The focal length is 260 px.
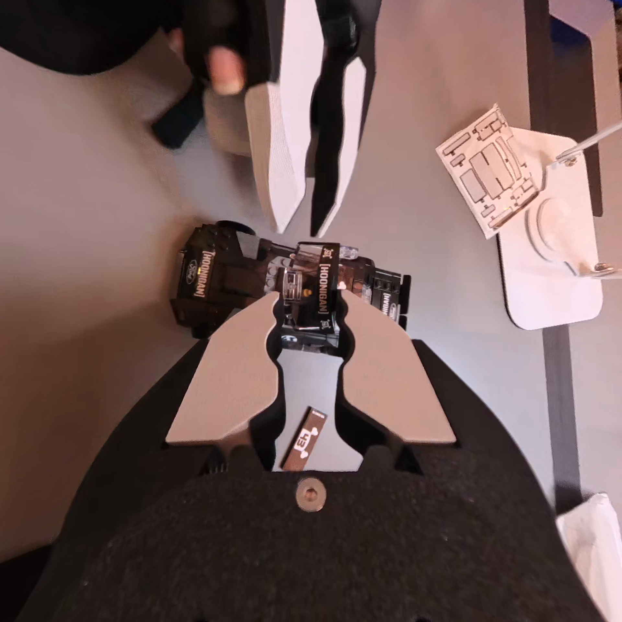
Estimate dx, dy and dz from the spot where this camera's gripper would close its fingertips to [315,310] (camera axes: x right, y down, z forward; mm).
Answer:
(2, 8, -3)

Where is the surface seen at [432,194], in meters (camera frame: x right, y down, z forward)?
(0.119, -0.114, 0.255)

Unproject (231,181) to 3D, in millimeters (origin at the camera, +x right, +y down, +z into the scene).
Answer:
(-59, -96, 194)

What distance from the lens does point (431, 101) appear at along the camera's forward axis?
0.261m

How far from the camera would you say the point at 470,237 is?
268 millimetres

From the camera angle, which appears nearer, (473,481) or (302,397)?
(473,481)

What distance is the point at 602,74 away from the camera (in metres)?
0.366

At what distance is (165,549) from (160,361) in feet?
0.490

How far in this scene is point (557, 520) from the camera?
0.272 m

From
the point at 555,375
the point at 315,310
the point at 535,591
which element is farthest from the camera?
the point at 555,375

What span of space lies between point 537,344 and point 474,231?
14.8 cm

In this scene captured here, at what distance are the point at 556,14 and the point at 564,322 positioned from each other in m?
0.399

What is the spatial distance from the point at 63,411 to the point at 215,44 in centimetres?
20.1

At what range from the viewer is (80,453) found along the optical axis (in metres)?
0.155

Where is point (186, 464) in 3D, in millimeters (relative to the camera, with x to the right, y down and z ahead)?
(-28, 34, 58)

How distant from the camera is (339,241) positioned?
8.68 inches

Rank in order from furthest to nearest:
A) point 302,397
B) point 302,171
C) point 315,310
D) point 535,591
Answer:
point 302,397, point 315,310, point 302,171, point 535,591

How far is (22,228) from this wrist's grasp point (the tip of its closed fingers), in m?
0.174

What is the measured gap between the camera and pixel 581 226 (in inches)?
12.58

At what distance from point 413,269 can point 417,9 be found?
0.265 metres

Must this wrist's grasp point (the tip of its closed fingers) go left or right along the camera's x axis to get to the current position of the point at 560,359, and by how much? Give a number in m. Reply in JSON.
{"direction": "right", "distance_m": 0.291}

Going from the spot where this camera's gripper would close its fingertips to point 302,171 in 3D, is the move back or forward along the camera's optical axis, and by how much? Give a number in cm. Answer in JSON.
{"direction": "back", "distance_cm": 2.7}

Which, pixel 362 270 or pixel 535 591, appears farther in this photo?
pixel 362 270

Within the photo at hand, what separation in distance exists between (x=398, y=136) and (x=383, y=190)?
58 mm

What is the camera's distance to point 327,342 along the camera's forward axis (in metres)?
0.175

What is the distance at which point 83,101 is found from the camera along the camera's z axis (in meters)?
0.166
